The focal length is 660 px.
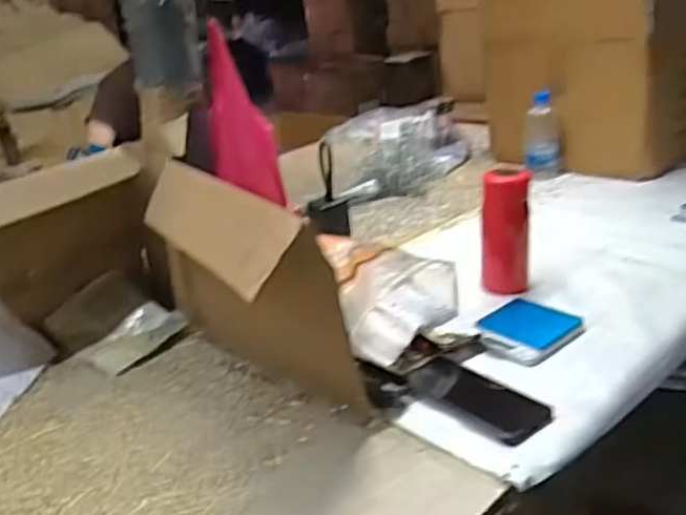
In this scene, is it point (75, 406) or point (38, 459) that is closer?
point (38, 459)

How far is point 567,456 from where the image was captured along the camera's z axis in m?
0.65

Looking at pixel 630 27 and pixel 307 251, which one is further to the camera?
pixel 630 27

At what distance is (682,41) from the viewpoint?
134.8cm

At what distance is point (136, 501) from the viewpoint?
660mm

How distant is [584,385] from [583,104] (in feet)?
2.96

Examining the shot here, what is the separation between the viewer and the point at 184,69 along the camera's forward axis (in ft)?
3.06

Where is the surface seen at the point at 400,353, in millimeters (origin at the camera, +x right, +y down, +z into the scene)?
(70, 117, 815)

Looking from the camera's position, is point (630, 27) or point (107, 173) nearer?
point (107, 173)

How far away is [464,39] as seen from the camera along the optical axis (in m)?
2.19

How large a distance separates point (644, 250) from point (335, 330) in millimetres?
661

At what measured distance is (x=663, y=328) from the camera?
2.762 ft

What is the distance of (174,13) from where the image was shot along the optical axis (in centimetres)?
90.5

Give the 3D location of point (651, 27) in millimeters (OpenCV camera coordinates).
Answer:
(591, -440, 1296)

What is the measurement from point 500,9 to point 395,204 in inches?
19.96

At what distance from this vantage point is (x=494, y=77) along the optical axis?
62.71 inches

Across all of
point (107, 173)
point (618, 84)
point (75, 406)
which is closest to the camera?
point (75, 406)

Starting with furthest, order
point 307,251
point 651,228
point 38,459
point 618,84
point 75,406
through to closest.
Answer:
point 618,84, point 651,228, point 75,406, point 38,459, point 307,251

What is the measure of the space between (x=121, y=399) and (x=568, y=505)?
0.75 m

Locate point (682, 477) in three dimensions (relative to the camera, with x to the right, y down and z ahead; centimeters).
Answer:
(63.8, 41.4, 127.4)

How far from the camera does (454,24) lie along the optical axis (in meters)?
2.22

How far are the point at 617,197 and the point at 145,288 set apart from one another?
95.0 cm

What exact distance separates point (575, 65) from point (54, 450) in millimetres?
1254
